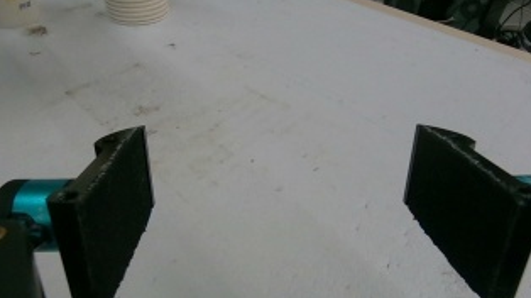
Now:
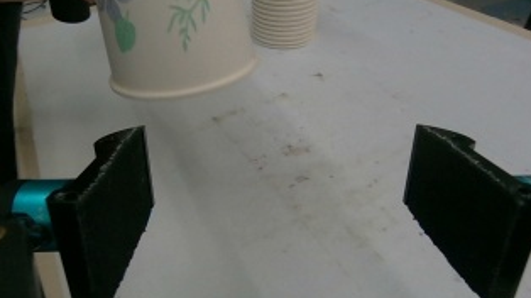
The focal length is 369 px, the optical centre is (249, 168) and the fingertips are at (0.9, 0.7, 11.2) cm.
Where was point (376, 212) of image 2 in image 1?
[223, 151]
